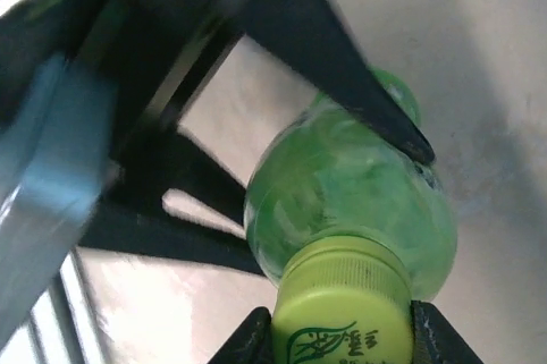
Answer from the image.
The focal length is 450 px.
Measured from the fingertips, the yellow-green cap located at x=341, y=321 is 1 centimetre away.
The axial distance from the jaws to the green bottle located at x=351, y=223 is 2 centimetres.
The gripper, to aim squarely at the green bottle located at x=351, y=223, must move in the image up.
